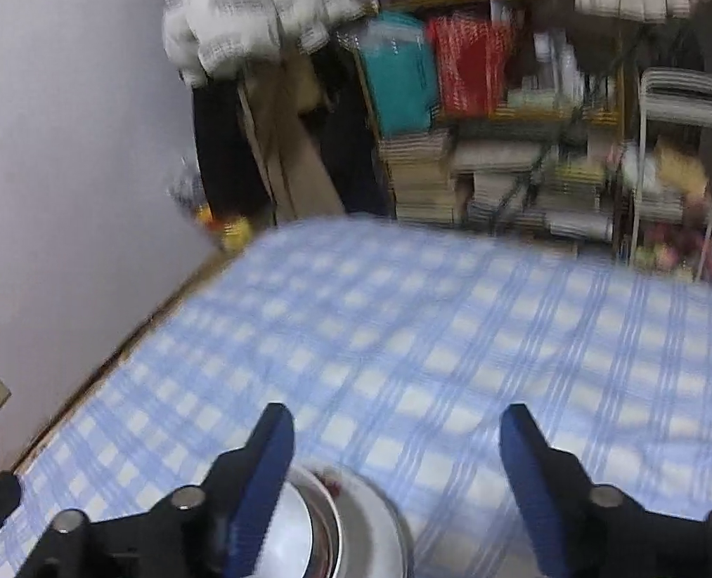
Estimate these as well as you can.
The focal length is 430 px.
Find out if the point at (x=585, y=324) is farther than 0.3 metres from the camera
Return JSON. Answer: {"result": true}
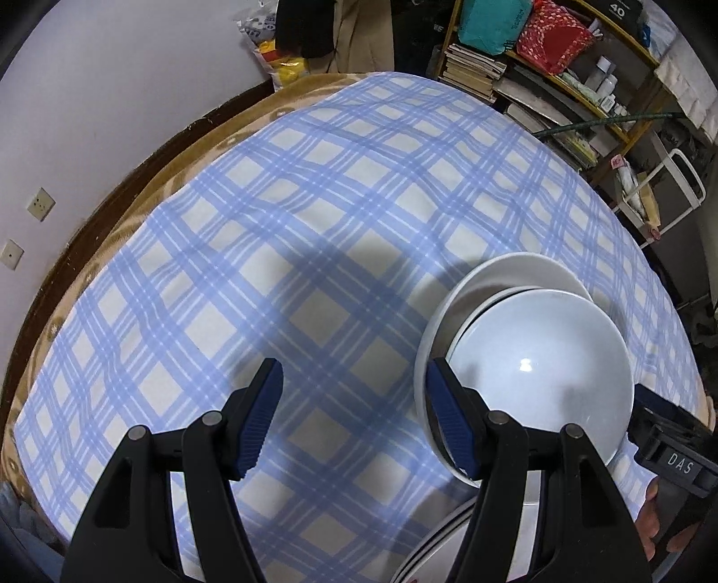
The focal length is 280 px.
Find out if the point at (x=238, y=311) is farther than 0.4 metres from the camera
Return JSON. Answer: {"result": false}
